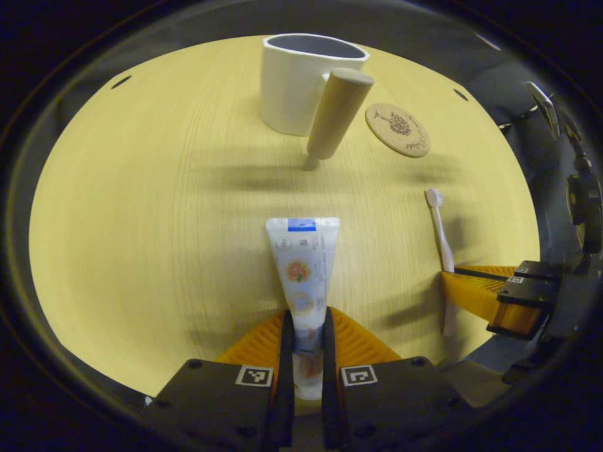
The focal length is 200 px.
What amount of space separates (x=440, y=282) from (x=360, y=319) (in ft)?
0.328

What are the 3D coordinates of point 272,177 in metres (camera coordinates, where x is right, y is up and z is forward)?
(-0.024, 0.045, 0.160)

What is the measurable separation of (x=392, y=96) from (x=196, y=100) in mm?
262

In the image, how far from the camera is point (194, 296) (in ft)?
0.424

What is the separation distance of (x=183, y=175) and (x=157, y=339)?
16.5 centimetres

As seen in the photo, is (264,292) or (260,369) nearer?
(260,369)

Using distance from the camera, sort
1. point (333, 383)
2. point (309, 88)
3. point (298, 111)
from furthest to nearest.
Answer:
1. point (298, 111)
2. point (309, 88)
3. point (333, 383)

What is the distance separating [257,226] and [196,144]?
0.360 feet

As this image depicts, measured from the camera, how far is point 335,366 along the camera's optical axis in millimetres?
69

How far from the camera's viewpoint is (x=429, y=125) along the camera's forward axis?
8.46 inches

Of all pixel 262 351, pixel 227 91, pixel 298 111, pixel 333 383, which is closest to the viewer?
pixel 333 383

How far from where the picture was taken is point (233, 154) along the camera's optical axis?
15.9cm

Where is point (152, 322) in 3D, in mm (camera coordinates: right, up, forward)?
(-128, -92, 117)

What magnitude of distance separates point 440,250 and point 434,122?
22.5 cm

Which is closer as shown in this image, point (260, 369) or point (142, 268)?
point (260, 369)

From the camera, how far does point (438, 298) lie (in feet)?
0.532

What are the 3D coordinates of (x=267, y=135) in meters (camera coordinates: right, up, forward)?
(-0.032, 0.095, 0.168)

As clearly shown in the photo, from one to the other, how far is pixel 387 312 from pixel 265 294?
10.8 centimetres

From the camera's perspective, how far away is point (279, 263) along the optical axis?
12.0 centimetres

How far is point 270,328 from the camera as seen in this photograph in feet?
0.354

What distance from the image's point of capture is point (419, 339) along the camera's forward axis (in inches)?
5.89

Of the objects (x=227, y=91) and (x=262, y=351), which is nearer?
(x=262, y=351)

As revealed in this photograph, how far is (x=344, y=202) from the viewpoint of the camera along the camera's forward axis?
16.5 centimetres
